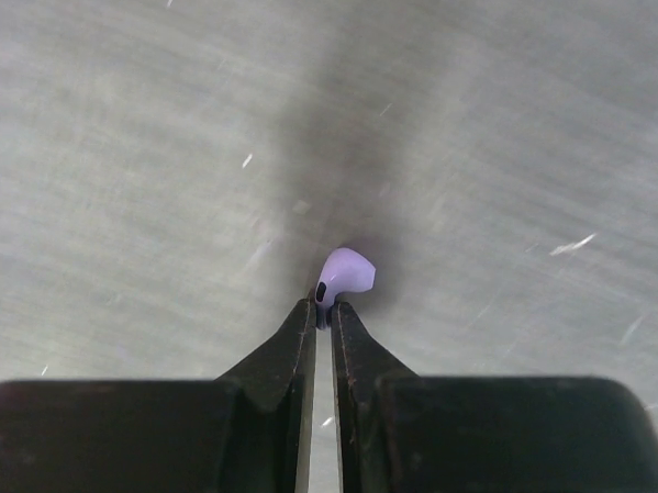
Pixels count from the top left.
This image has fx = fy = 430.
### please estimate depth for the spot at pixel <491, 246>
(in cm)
13.9 cm

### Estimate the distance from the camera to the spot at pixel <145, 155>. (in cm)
13.1 cm

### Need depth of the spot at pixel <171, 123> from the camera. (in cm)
12.7 cm

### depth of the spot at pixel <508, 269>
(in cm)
14.3 cm

